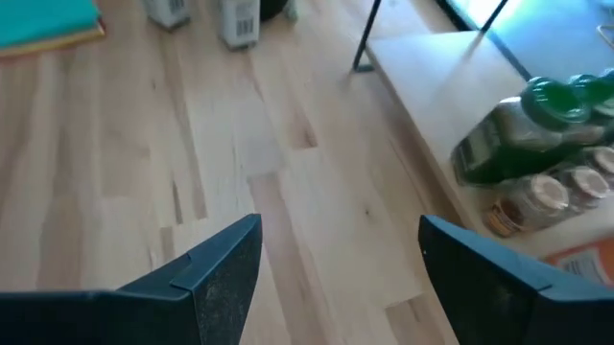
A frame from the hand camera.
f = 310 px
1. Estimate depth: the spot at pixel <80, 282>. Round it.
25 cm
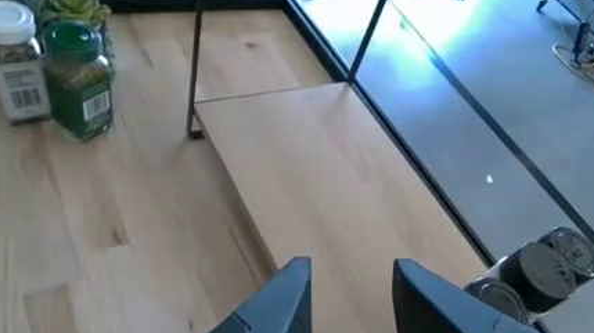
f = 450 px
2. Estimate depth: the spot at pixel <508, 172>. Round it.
193 cm
